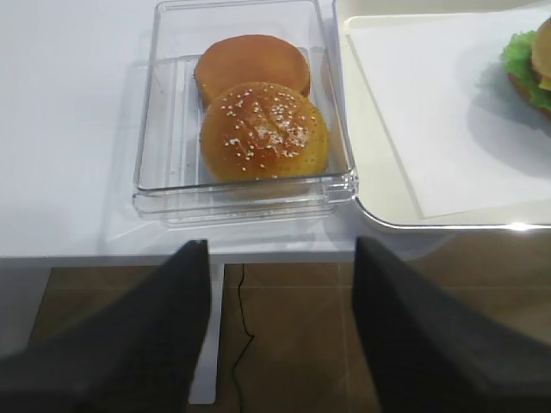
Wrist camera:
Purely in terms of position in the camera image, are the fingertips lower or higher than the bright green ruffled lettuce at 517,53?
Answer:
Lower.
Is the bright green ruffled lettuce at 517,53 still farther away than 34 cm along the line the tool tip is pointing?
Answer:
No.
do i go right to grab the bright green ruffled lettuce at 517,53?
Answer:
Yes.
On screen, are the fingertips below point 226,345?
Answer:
No.
